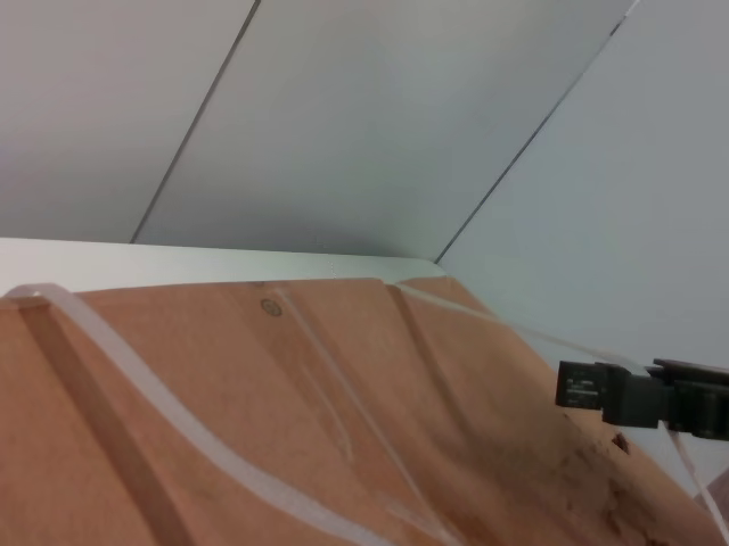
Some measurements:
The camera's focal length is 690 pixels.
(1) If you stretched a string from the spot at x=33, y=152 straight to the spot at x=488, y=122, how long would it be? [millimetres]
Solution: They're about 445 mm apart.
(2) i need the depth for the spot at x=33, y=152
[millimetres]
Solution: Roughly 567 mm from the viewpoint.
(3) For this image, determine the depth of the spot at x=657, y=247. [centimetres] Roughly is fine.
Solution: Estimated at 71 cm.
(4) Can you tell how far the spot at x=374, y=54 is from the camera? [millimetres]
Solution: It's 640 mm away.
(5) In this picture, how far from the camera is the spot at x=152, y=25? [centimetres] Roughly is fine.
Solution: It's about 54 cm away.
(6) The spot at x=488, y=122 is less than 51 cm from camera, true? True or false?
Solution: False
